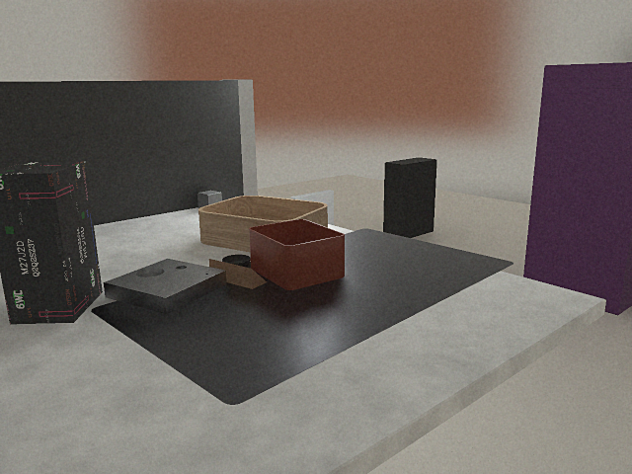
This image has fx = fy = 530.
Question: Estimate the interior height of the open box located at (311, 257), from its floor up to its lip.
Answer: 0.08m

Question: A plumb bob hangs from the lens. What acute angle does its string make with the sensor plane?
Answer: 16 deg

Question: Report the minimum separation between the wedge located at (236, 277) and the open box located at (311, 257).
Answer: 0.01m

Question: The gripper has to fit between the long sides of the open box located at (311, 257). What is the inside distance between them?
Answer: 0.12m

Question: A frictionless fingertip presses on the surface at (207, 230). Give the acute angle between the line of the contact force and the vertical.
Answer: 90 deg

